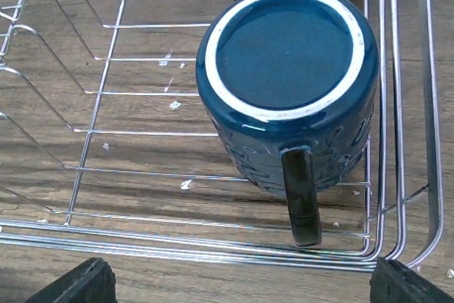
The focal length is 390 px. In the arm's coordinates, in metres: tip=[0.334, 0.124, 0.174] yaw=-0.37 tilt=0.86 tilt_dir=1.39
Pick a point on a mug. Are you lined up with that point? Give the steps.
Mug: pixel (288, 64)
Spot straight below the gripper: (295, 299)
Offset right in the picture ~ 0.010 m
Offset up in the picture ~ 0.093 m
Picture right, in the arm's axes = (cos(yaw), sin(yaw)) = (cos(-0.37), sin(-0.37)) = (0.932, -0.362)
Picture up, in the arm's axes = (-sin(yaw), cos(yaw)) = (0.362, 0.932)
Move = offset right * picture right + offset up * picture up = 0.010 * (0.932, -0.362) + 0.093 * (0.362, 0.932) = (0.043, 0.083) m
New position = tip + move = (0.334, 0.124) + (0.043, 0.083) = (0.377, 0.207) m
Length of the move = sqrt(0.043**2 + 0.083**2) = 0.093 m
Lined up (within 0.02 m)? 0.093 >= 0.02, so no
